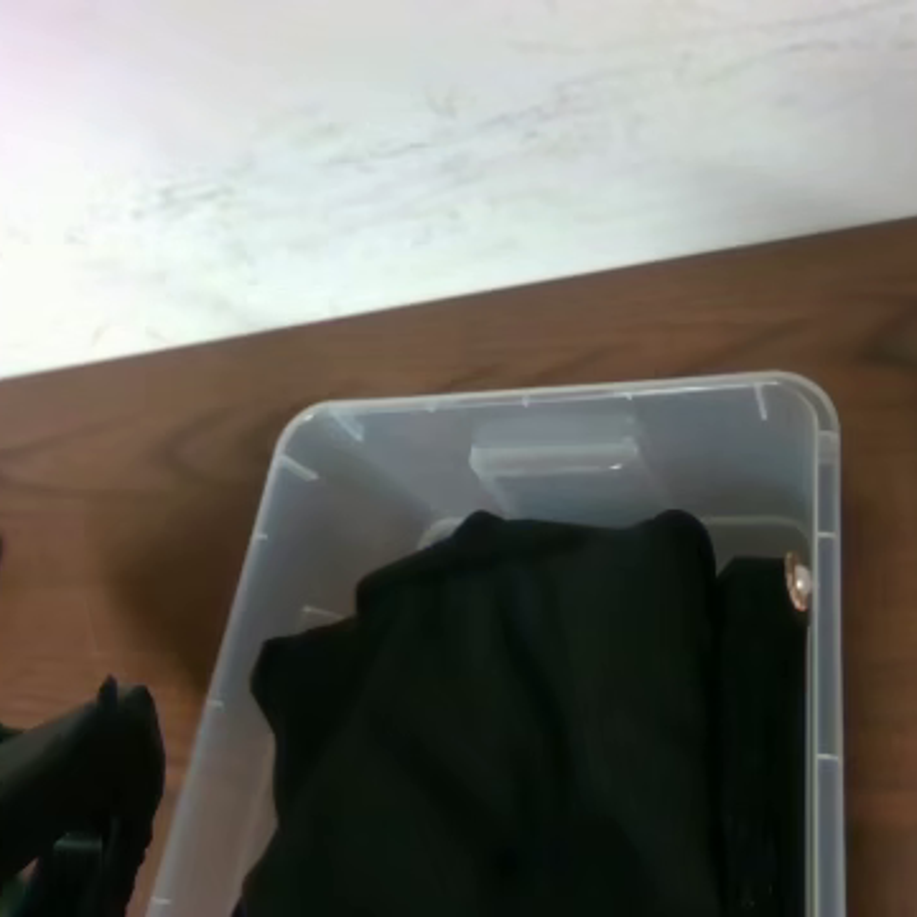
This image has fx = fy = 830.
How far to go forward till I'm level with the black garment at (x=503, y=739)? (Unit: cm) 18.1 centimetres
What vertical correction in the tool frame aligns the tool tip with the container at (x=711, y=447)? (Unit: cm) 9.0 centimetres down
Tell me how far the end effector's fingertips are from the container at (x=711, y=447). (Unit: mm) 312 millimetres
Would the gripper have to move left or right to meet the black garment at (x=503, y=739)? left
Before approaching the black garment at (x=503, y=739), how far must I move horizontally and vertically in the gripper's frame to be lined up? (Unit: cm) 2.6 centimetres to the left and 17.0 centimetres down
